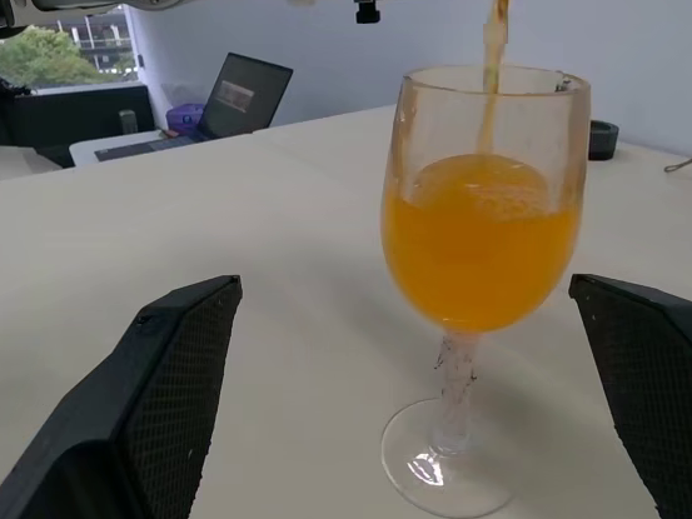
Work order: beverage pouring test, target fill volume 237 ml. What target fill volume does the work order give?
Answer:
The work order gives a target fill volume of 237 ml.
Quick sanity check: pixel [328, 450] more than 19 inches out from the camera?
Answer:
no
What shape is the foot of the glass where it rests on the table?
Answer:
The foot of the glass is round.
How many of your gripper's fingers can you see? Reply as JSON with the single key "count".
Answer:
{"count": 2}
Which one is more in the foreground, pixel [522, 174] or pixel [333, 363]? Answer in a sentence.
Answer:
Comparing pixel [522, 174] and pixel [333, 363], the smaller distance from the camera belongs to pixel [522, 174].
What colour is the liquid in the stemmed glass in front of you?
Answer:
The liquid is orange.
